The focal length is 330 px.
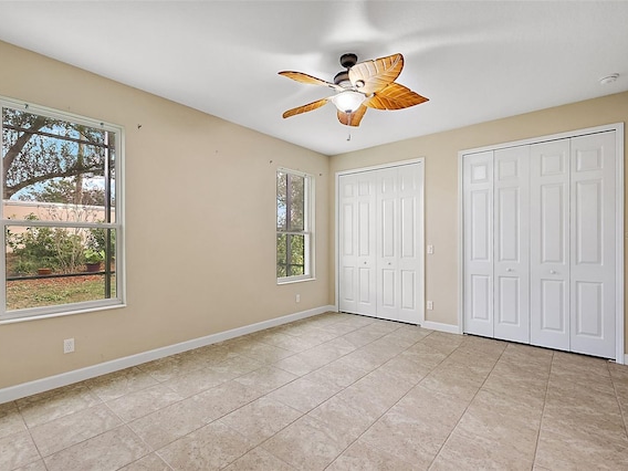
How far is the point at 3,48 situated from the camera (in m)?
2.47

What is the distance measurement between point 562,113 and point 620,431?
3.13 m

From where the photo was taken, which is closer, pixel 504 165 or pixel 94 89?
pixel 94 89

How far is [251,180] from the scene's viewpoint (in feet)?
14.5

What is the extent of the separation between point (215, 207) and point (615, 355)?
456cm

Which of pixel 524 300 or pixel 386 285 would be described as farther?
pixel 386 285

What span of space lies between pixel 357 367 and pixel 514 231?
2.50 metres

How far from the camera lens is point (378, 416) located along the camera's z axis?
2.33m

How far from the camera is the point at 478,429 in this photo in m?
2.18

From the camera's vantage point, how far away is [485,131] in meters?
4.16

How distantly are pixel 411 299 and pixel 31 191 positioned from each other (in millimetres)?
4513

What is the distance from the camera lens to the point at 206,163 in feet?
12.7

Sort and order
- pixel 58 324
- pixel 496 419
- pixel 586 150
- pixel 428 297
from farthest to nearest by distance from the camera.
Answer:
pixel 428 297, pixel 586 150, pixel 58 324, pixel 496 419

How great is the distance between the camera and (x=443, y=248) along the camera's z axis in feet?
14.8

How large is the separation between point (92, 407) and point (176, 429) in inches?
30.5

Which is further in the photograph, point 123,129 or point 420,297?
point 420,297

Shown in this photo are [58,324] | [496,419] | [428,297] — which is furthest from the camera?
[428,297]

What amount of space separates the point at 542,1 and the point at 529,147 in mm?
2138

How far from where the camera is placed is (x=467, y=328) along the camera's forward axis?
4.31 metres

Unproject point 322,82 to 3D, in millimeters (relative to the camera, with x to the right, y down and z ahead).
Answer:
(61, -1141, 2448)

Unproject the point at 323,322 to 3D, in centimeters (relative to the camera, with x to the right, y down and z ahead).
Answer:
(14, 130, 492)

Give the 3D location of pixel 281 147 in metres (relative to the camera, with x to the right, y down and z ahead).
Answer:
(-0.49, -1.31, 4.88)

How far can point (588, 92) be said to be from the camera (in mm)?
3340
